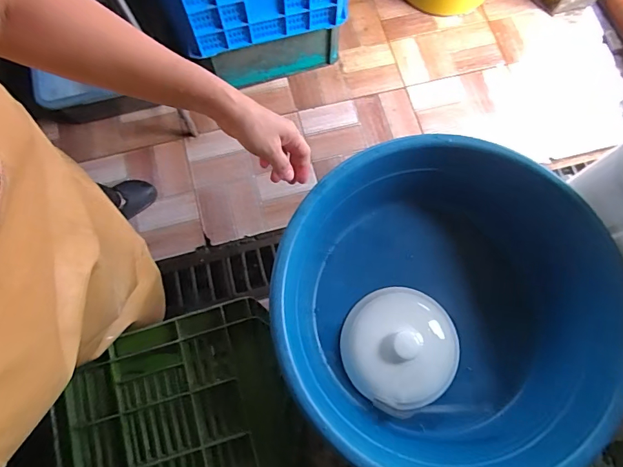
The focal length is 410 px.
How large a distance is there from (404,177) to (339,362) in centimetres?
32.8

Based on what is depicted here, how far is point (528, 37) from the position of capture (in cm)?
142.3

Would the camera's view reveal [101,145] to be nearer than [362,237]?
No

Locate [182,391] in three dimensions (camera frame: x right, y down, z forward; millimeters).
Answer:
(-189, 232, 607)

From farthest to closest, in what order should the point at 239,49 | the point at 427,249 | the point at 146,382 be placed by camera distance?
the point at 239,49
the point at 427,249
the point at 146,382

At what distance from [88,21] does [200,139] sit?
1.009 metres

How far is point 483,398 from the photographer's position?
2.136 ft

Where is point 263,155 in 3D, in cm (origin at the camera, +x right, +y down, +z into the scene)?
(-5.7, -9.1, 48.4)

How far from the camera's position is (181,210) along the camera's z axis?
1.306 meters

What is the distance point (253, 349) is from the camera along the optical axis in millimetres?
634

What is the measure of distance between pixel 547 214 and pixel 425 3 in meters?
1.262

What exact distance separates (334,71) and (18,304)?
1.356 metres

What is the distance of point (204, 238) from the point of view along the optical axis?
4.214 ft

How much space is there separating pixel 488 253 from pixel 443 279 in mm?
88

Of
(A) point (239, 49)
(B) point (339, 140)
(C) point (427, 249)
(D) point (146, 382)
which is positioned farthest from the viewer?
(B) point (339, 140)

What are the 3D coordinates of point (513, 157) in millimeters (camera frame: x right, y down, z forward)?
(309, -117, 621)

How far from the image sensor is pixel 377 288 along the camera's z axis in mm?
741

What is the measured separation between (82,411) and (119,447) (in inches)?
2.94

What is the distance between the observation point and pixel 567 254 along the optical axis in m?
0.621

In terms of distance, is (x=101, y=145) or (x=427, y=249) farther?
(x=101, y=145)

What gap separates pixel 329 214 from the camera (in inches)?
26.00

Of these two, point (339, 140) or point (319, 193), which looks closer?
point (319, 193)

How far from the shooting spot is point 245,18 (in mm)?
1130
